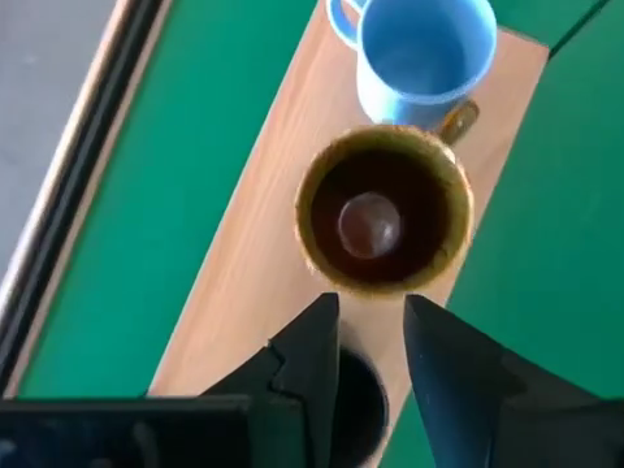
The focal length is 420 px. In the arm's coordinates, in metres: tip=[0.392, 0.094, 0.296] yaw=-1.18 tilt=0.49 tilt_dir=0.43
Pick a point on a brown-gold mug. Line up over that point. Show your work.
Brown-gold mug: at (384, 199)
Going straight down, the gripper lands at: (354, 301)
Offset right in the image ~ 0.024 m
Offset up in the image ~ 0.082 m
Image right, in the arm's axes = (cos(yaw), sin(yaw)) = (cos(-1.18), sin(-1.18)) = (0.381, -0.925)
Image up, in the arm's axes = (-sin(yaw), cos(yaw)) = (0.925, 0.381)
Move = offset right * image right + offset up * image up = 0.024 * (0.381, -0.925) + 0.082 * (0.925, 0.381) = (0.085, 0.009) m
Goal = tip + move = (0.392, 0.094) + (0.085, 0.009) = (0.477, 0.103) m
Length of the move = sqrt(0.085**2 + 0.009**2) = 0.085 m
Lined up before the move (within 0.02 m)? 0.085 >= 0.02, so no
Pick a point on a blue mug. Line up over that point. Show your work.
Blue mug: at (421, 40)
Going straight down, the gripper lands at: (354, 301)
Offset right in the image ~ 0.053 m
Offset up in the image ~ 0.199 m
Image right, in the arm's axes = (cos(yaw), sin(yaw)) = (cos(-1.18), sin(-1.18)) = (0.381, -0.925)
Image up, in the arm's axes = (-sin(yaw), cos(yaw)) = (0.925, 0.381)
Move = offset right * image right + offset up * image up = 0.053 * (0.381, -0.925) + 0.199 * (0.925, 0.381) = (0.204, 0.027) m
Goal = tip + move = (0.392, 0.094) + (0.204, 0.027) = (0.596, 0.121) m
Length of the move = sqrt(0.204**2 + 0.027**2) = 0.206 m
Lined up before the move (within 0.02 m)? 0.206 >= 0.02, so no
